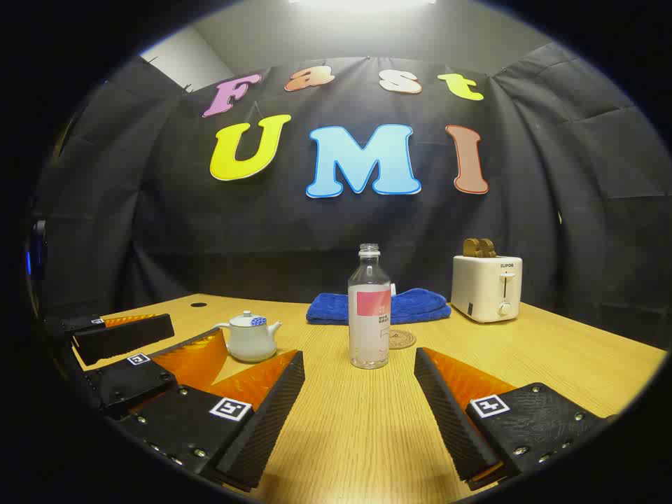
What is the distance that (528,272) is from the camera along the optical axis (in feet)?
1.912

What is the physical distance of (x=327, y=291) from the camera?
2.152 feet

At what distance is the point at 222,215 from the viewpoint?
69.0 cm

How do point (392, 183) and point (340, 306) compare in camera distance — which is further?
point (392, 183)

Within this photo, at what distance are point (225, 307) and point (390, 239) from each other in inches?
21.38

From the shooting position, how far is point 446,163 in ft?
2.028

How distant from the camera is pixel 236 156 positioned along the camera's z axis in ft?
2.237

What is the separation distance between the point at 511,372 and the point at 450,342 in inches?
5.71

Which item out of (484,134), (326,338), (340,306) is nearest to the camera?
(326,338)

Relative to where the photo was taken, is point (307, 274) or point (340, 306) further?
point (307, 274)

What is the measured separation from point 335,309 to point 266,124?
0.755 meters

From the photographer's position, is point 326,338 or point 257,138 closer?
point 326,338

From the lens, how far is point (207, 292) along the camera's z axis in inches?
27.87

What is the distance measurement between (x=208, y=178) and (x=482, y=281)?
0.930 meters

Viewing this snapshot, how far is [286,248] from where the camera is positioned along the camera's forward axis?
0.665 metres

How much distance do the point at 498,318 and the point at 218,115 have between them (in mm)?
1275

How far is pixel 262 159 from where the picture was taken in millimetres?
661

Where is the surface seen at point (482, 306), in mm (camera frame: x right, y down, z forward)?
(308, 130, 380)

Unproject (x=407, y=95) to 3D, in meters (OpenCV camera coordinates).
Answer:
(0.258, -0.704, 0.627)

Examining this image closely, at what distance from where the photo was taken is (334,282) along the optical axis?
2.140ft

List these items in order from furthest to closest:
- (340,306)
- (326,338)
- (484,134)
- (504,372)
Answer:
(484,134)
(340,306)
(326,338)
(504,372)

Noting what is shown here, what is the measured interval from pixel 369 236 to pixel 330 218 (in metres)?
0.131

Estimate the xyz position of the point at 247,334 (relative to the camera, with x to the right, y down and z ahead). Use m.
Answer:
(-0.130, 0.133, 0.281)
